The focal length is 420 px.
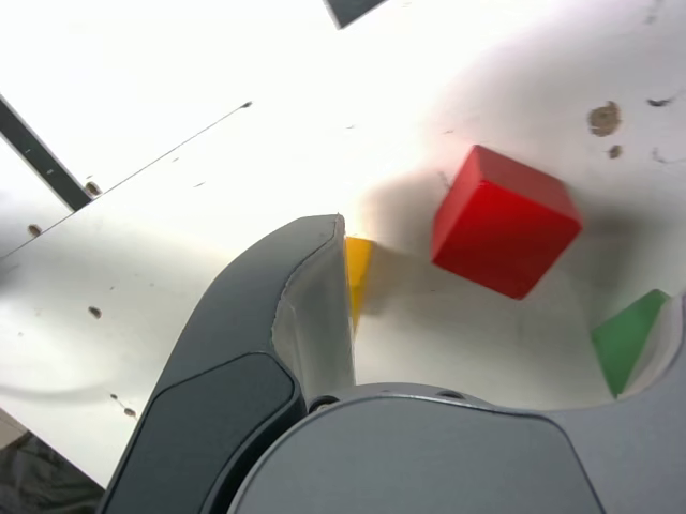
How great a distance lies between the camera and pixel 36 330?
0.324 metres

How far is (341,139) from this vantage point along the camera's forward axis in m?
0.187

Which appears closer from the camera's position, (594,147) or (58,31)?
(594,147)

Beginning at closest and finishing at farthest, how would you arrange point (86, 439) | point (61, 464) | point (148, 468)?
point (148, 468) → point (86, 439) → point (61, 464)

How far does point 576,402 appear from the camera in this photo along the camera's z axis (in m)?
0.243

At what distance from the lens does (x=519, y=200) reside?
145 mm

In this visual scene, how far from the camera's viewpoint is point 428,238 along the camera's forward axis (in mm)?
205

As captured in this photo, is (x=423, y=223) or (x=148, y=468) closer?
(x=148, y=468)

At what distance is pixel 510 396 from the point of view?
0.252 m

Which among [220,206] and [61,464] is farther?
[61,464]

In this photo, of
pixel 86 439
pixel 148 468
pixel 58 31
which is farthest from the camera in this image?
pixel 86 439

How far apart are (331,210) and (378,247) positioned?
0.101 ft

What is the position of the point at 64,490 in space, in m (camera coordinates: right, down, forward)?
(-0.439, 0.373, 0.662)

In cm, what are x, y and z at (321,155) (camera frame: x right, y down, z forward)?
(-0.9, -4.7, 19.3)

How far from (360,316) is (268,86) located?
0.132 meters

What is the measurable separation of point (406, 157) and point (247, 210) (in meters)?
0.087

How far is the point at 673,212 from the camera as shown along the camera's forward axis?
6.83 inches

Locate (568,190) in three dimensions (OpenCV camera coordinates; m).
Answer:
(0.098, -0.029, 0.178)

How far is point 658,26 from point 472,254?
98 mm

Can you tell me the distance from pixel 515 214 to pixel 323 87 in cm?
9.4

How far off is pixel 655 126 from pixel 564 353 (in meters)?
0.123

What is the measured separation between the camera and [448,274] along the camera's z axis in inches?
8.42

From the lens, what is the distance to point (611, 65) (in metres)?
0.150
